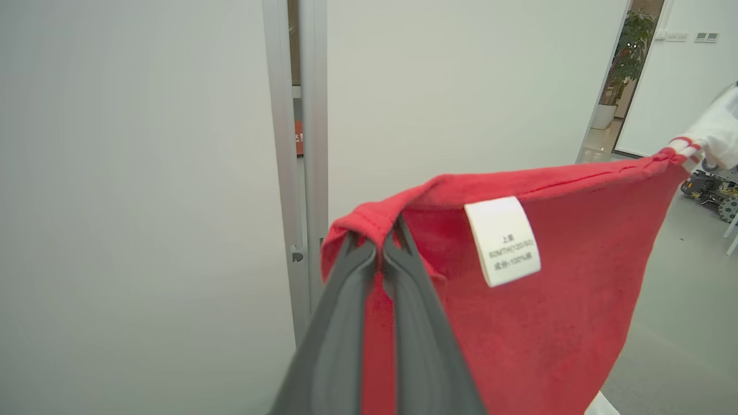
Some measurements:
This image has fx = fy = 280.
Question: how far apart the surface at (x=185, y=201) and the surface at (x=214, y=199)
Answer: 0.036 m

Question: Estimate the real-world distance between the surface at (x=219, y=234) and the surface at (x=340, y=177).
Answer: I get 0.215 m.

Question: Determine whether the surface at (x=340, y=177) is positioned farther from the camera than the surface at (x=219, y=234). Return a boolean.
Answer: true

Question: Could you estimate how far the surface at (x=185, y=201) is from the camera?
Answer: It's roughly 0.384 m from the lens.

